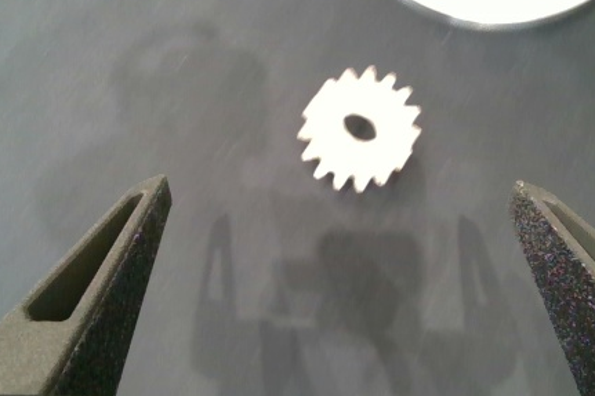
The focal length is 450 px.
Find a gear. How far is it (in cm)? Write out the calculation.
Position in the image: (362, 159)
Endpoints: (331, 171), (395, 76)
Apparent span = √((395 - 331)² + (171 - 76)²) = 115 px
Real span ≈ 4.4 cm
Depth = focal length × real span / apparent span = 450 × 4.4 / 115 = 17.2 cm
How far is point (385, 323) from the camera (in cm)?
18.5
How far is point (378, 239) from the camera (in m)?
0.189
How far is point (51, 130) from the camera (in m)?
0.196
